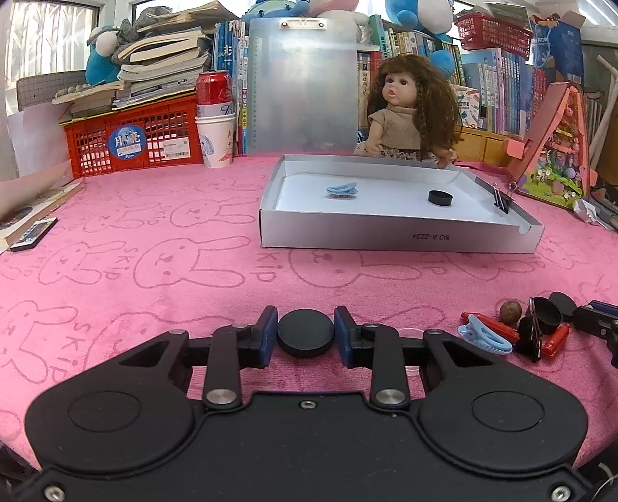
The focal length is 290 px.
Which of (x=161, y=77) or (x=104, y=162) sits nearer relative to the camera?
(x=161, y=77)

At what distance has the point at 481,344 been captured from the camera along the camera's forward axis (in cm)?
14.6

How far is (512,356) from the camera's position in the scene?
0.142 metres

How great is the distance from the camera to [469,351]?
0.079 meters

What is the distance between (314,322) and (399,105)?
0.447 meters

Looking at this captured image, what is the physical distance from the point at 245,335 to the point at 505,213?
35.8cm

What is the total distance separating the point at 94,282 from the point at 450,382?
0.264m

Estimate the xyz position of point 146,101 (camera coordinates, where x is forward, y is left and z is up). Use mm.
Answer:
(458, 322, 284)

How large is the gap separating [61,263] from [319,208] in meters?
0.301

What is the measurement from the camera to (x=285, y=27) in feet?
1.544

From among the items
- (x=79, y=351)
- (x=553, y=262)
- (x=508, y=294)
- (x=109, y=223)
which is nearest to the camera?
(x=79, y=351)

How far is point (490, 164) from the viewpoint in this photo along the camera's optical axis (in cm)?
57.4

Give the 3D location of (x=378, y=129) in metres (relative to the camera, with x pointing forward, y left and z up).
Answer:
(0.480, -0.126, 0.206)

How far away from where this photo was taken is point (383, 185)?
0.411m

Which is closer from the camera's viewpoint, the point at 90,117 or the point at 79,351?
the point at 79,351

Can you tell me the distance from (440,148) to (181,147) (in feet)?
1.670

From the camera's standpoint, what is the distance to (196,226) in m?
0.293

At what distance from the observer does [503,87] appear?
1.692ft

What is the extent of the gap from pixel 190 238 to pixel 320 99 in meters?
0.416

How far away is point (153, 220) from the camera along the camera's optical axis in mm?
304

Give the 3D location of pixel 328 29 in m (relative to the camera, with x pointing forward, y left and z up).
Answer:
(0.476, -0.041, 0.444)

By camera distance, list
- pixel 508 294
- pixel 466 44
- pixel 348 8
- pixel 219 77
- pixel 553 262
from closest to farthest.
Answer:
pixel 508 294 < pixel 553 262 < pixel 219 77 < pixel 348 8 < pixel 466 44

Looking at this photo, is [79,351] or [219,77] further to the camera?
[219,77]
